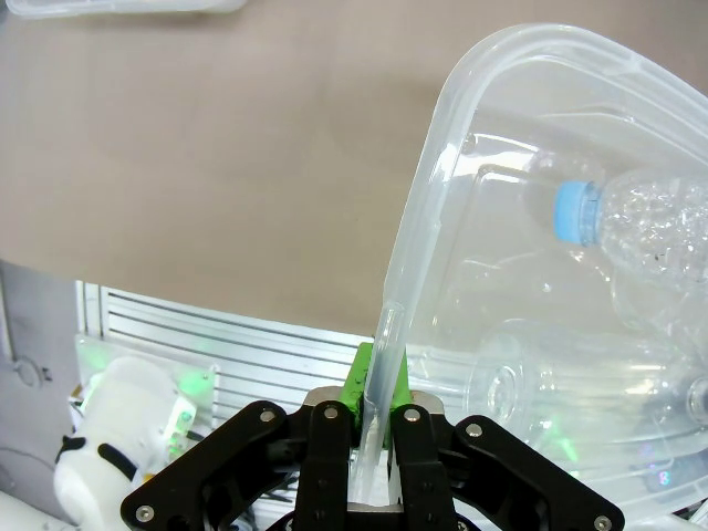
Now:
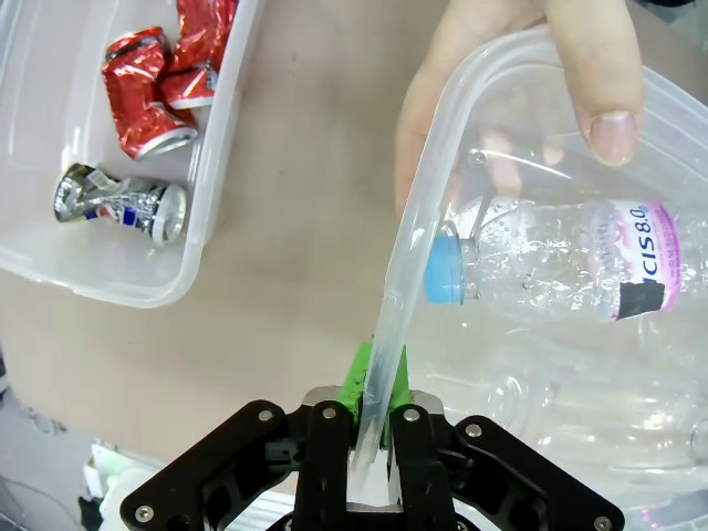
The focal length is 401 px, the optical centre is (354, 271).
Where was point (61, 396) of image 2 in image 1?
[46, 233]
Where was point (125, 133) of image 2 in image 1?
out of view
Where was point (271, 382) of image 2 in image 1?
[293, 161]
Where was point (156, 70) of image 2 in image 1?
out of view
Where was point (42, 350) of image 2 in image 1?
[32, 176]
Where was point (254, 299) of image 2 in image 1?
[281, 66]
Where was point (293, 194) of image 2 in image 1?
out of view
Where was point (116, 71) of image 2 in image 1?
out of view
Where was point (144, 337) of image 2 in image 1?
[153, 127]
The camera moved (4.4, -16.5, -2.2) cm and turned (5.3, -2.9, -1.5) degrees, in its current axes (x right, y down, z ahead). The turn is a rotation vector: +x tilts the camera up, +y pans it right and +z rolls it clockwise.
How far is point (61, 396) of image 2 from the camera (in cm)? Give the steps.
Same point in image 1: (46, 233)
Lens distortion: too large to triangulate
Estimated depth ≈ 37.0 cm
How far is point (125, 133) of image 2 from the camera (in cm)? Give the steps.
Same point in image 1: out of view, so can't triangulate
Estimated depth ≈ 24.8 cm
